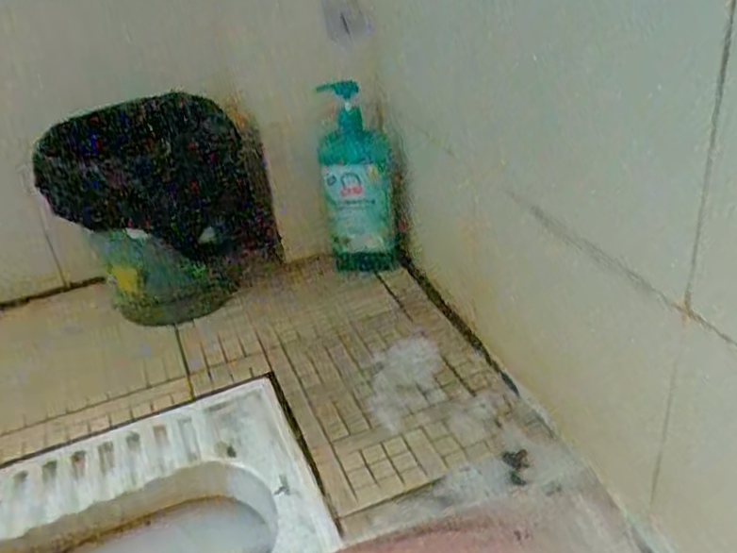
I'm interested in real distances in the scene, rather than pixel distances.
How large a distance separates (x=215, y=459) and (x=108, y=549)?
0.148 m

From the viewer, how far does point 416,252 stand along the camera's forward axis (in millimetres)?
1055

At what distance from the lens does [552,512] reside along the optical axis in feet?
2.135

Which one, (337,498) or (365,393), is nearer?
(337,498)

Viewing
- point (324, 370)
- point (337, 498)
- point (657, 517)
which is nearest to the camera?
point (657, 517)

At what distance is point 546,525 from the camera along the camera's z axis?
641 mm

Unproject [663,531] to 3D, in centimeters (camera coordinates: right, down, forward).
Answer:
(26.0, 22.4, 61.3)

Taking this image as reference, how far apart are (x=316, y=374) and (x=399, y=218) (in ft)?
0.935

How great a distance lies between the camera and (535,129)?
3.100ft

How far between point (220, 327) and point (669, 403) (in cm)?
61.2

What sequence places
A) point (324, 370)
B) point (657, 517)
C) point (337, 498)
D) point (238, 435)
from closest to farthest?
point (657, 517) → point (337, 498) → point (238, 435) → point (324, 370)

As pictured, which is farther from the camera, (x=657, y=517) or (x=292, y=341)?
(x=292, y=341)

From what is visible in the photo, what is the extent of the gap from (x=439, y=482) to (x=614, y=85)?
59.8cm

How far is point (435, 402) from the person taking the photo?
0.801 m

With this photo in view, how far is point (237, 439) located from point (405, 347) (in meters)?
0.244

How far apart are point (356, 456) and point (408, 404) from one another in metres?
0.094

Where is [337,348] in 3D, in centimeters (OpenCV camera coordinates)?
(-4.1, 9.6, 93.2)

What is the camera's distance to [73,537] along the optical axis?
2.434 feet

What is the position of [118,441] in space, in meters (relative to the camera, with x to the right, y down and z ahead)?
(-0.286, 0.188, 0.798)

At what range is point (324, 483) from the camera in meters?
0.717

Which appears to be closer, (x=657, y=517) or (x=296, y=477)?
(x=657, y=517)

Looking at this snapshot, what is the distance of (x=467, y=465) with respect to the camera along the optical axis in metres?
0.717

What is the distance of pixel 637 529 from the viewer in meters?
0.621
